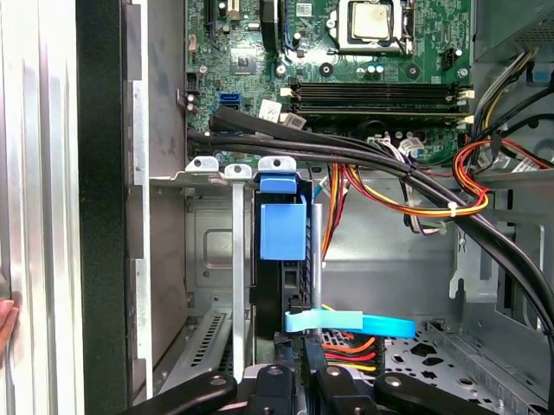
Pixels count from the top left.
the surface at (298, 23) ↔ the surface at (183, 146) distance (cm) = 14.4
straight-line distance the surface at (517, 124) to the surface at (58, 91) (cm) = 41.5
depth at the surface at (489, 205) (cm) = 26.9
d_depth(the surface at (58, 91), the surface at (139, 349)) (cm) = 15.9
distance camera to the surface at (312, 38) (cm) = 29.2
viewer distance to the surface at (517, 124) (cm) = 30.2
the surface at (312, 38) to the surface at (139, 349) straight line (cm) = 27.0
